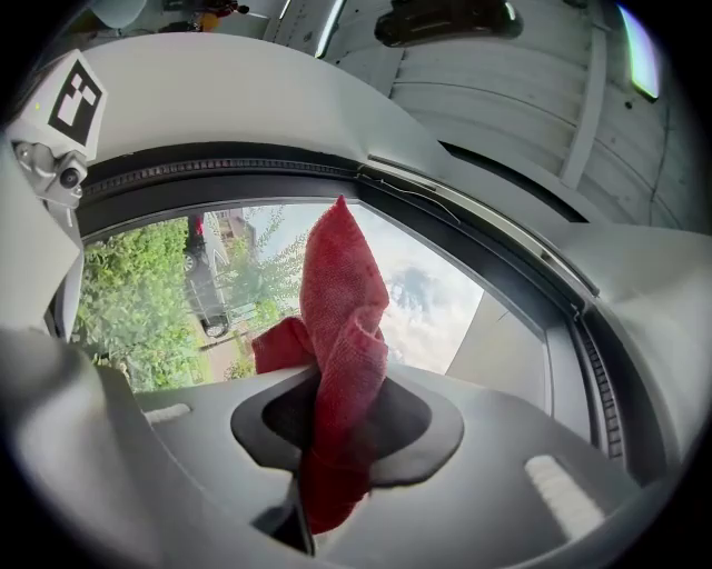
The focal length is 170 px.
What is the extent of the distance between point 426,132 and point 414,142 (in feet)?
0.34

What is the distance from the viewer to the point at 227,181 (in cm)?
27.0

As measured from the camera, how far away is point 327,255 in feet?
0.28

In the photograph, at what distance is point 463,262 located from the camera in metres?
0.37

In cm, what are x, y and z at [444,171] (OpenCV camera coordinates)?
(53.5, -66.3, 84.5)

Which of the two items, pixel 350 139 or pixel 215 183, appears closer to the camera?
pixel 215 183

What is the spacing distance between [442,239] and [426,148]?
59.2cm

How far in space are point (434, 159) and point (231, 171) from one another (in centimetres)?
90.3

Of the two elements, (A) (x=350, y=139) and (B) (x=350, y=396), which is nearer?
(B) (x=350, y=396)

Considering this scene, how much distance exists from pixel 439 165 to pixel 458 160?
0.498ft

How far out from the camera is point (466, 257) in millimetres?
351

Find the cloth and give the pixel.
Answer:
[344, 332]

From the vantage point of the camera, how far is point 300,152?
35.7 cm

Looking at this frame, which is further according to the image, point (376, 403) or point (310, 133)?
point (310, 133)

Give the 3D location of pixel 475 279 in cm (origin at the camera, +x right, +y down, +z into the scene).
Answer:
(30.3, -0.4, 37.5)

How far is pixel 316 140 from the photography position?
36.6 centimetres

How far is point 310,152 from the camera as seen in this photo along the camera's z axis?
37.6 centimetres

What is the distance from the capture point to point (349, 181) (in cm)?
47.6
